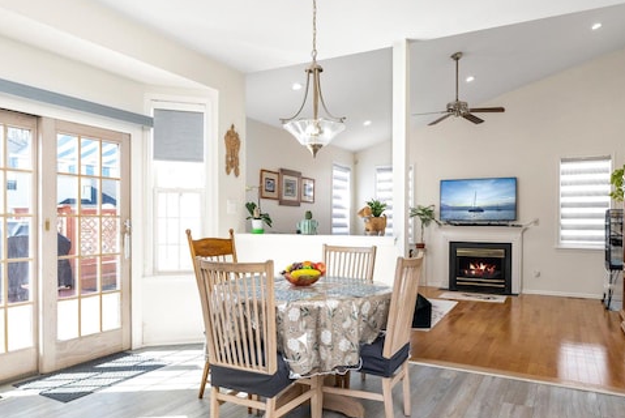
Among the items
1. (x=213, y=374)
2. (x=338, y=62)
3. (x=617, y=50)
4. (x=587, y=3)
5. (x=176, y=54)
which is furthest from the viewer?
(x=617, y=50)

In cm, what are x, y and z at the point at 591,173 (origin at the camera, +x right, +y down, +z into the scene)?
(434, -55, 674)

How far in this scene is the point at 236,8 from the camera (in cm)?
343

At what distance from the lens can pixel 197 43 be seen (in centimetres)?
407

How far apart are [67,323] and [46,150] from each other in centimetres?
137

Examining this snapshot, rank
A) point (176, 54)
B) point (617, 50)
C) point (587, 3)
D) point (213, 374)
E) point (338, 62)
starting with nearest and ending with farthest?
point (213, 374), point (587, 3), point (176, 54), point (338, 62), point (617, 50)

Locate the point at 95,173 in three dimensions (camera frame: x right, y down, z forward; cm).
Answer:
(-184, -30, 387)

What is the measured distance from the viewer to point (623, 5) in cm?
512

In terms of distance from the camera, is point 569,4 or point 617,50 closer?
point 569,4

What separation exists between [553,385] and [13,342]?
3946 millimetres

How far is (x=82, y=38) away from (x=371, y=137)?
5.92 metres

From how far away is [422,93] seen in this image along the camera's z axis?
683 centimetres

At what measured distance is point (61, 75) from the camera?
11.6 feet

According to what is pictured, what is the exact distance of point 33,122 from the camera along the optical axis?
3.47m

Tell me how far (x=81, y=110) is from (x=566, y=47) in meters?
6.03

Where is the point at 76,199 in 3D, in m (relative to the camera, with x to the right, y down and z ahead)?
(-1.92, -0.08, 3.72)

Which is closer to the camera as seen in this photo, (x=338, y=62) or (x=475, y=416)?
(x=475, y=416)

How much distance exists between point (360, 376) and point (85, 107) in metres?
2.99

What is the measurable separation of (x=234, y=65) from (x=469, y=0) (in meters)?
2.38

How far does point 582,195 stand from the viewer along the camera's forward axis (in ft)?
22.3

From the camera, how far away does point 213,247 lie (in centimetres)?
325

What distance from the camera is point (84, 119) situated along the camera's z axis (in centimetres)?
373

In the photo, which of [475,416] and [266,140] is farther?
[266,140]
